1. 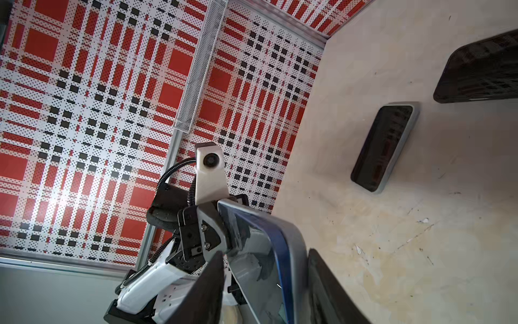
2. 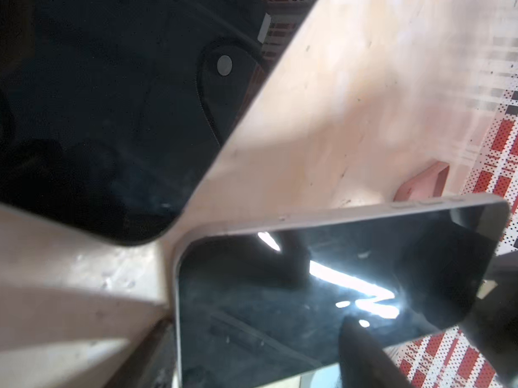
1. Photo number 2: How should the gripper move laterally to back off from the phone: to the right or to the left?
left
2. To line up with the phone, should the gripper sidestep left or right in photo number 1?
right
